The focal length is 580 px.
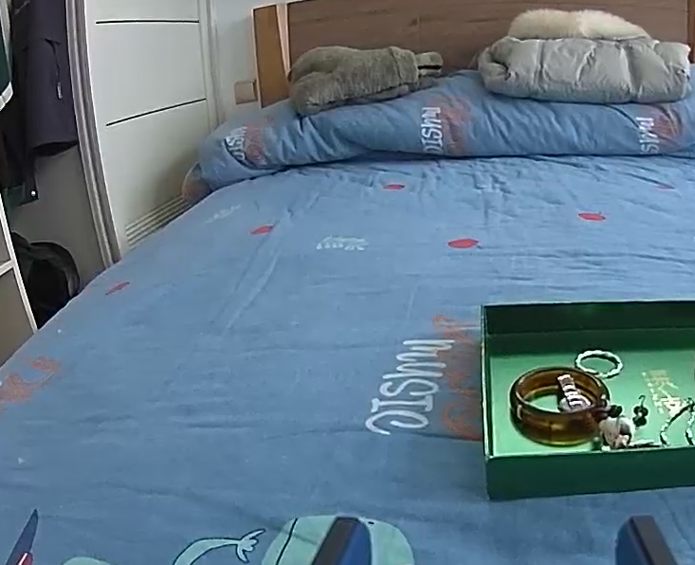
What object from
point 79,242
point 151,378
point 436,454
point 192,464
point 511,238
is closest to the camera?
point 436,454

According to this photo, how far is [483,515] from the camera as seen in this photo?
1.090 feet

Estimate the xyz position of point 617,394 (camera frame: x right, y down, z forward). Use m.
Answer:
(0.211, 0.086, 0.415)

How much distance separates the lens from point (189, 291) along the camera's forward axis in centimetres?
80.7

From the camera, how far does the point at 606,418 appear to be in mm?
373

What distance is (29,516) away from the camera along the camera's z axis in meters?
0.412

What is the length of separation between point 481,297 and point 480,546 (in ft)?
1.166

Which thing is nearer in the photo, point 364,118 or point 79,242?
point 364,118

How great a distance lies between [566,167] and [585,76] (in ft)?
0.888

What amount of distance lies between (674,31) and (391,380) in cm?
173.5

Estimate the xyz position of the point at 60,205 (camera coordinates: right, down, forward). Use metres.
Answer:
(-0.851, -0.248, 1.552)

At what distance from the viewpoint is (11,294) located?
1.271 m

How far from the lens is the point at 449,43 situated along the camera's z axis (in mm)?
1790

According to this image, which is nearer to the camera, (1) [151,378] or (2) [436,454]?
(2) [436,454]

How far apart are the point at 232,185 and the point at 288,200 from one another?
366 millimetres

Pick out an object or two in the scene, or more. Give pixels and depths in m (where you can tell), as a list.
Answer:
- amber bangle (558, 404)
- bed (219, 323): 0.679 m
- small beaded bracelet (600, 361)

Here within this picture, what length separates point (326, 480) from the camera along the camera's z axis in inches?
15.36

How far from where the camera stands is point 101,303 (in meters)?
0.859
